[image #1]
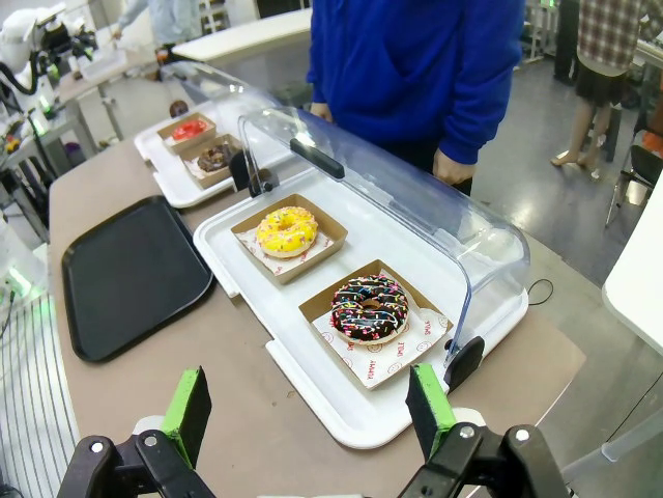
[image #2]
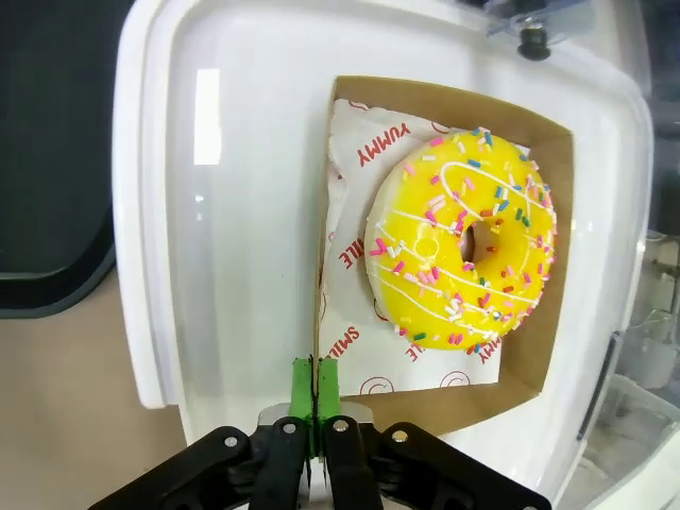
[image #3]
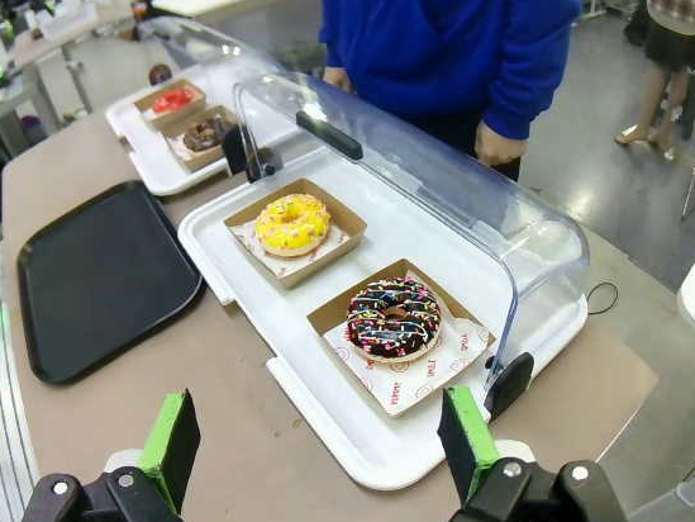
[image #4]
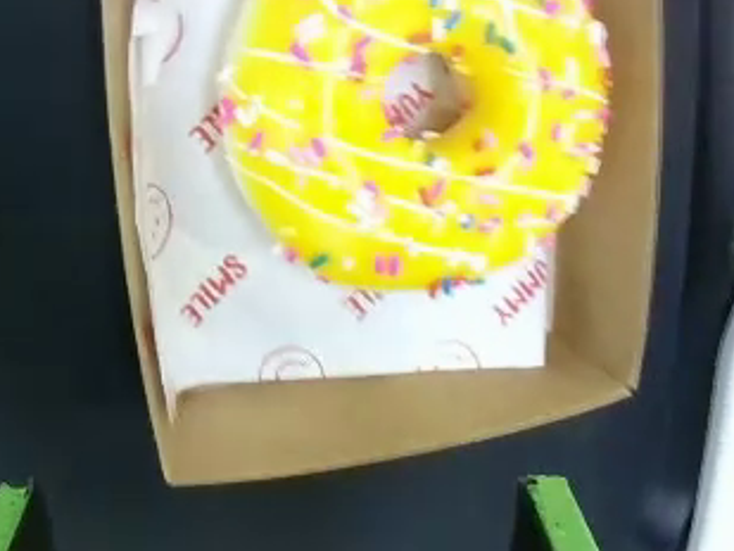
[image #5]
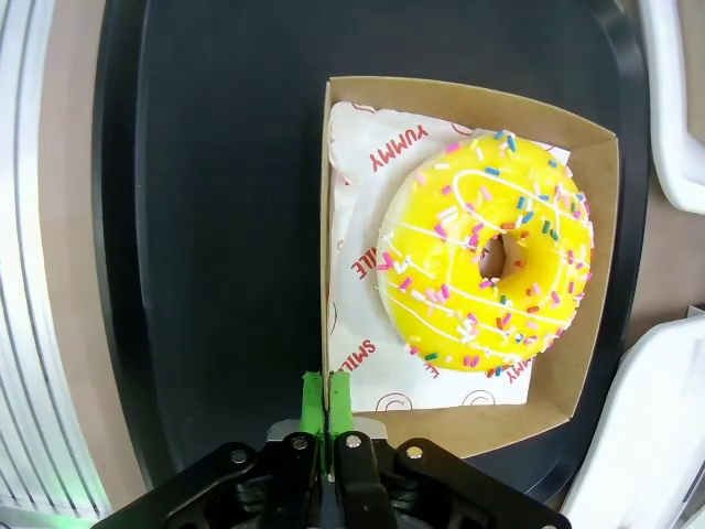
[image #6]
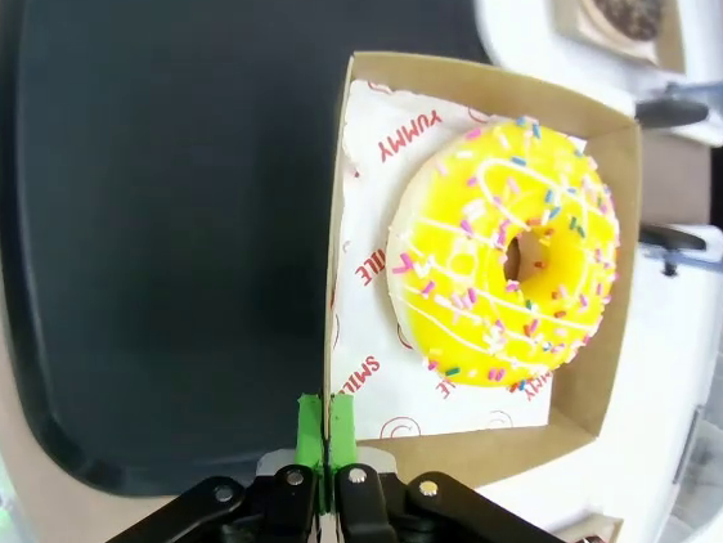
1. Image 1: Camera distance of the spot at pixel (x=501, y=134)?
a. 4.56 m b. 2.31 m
b.
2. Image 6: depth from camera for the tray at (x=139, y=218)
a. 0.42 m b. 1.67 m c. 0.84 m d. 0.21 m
d.
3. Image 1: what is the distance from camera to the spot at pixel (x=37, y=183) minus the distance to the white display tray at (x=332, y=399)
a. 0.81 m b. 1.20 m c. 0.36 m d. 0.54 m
b.
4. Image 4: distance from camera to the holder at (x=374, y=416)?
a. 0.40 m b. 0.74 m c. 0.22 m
c.
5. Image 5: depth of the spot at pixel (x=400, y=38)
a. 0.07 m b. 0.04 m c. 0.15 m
c.
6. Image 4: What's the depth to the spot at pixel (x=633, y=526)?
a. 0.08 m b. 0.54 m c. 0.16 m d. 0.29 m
d.
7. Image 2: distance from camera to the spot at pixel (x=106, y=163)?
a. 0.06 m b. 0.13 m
b.
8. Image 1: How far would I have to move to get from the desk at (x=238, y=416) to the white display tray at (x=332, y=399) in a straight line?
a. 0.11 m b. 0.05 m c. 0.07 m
a.
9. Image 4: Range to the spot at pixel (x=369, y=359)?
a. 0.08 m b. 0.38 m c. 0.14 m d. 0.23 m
d.
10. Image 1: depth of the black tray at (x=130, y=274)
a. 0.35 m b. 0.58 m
b.
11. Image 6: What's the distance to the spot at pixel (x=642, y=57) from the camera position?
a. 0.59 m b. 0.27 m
b.
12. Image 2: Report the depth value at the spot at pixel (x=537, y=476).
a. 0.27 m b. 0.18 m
a.
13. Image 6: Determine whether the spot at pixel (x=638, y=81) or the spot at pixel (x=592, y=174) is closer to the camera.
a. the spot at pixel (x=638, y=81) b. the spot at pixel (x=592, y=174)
b.
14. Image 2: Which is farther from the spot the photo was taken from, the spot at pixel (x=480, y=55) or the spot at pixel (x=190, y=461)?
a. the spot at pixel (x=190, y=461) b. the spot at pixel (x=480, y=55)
b.
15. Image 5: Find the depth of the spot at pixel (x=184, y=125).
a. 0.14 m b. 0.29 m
a.
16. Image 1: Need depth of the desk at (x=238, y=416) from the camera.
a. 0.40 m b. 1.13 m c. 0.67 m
a.
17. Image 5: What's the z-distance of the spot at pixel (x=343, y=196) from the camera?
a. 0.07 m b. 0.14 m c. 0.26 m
b.
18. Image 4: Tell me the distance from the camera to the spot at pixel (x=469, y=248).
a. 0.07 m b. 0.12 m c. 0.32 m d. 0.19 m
d.
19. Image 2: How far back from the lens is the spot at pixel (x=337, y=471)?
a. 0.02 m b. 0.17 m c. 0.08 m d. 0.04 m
c.
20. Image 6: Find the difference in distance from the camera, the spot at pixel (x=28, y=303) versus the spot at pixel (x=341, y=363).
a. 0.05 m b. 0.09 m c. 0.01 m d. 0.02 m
a.
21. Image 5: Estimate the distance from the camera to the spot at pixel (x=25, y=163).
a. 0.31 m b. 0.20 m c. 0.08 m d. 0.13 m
b.
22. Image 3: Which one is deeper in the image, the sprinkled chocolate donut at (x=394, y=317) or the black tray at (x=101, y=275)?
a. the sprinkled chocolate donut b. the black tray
b.
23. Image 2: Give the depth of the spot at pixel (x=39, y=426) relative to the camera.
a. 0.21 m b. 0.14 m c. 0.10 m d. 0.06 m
b.
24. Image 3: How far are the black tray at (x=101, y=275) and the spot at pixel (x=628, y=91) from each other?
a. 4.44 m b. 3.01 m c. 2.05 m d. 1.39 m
b.
